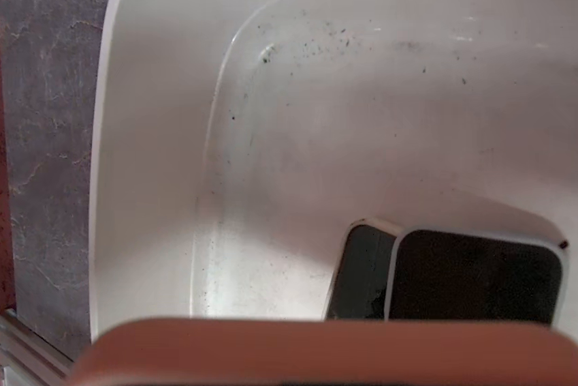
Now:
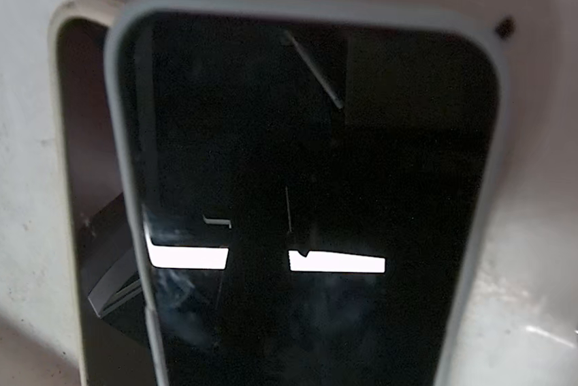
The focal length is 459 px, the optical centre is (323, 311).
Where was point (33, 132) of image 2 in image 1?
[310, 271]
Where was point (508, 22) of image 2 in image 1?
[566, 242]
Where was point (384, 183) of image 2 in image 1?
[510, 302]
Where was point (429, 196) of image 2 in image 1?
[531, 309]
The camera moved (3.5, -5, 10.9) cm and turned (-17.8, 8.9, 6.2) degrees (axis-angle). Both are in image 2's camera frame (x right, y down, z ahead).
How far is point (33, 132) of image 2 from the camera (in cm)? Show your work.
Same point in image 1: (310, 271)
Lens distortion: small, but non-square pixels can throw off triangulation
Estimated depth ≈ 14.3 cm
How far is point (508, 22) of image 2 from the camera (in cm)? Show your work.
Same point in image 1: (566, 242)
Lens distortion: small, but non-square pixels can throw off triangulation
Estimated depth ≈ 8.0 cm
